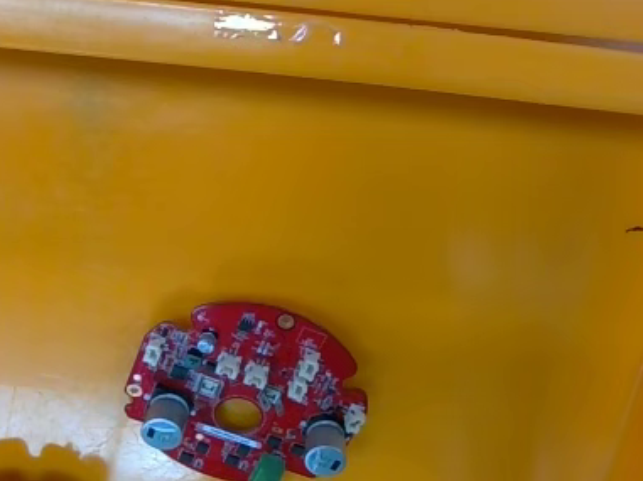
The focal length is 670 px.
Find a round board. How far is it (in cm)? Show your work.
Position in the image: (243, 387)
Opposite edges: (144, 339), (346, 445)
Size in pixels = sqrt((346 - 144)^2 + (445 - 339)^2) = 228 px
Real size ≈ 8.6 cm
Distance = focal length * real size / size in pixels = 670 * 8.6 / 228 = 25.3 cm
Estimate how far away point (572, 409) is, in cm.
27.3
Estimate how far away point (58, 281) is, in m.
0.25
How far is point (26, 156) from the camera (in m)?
0.23
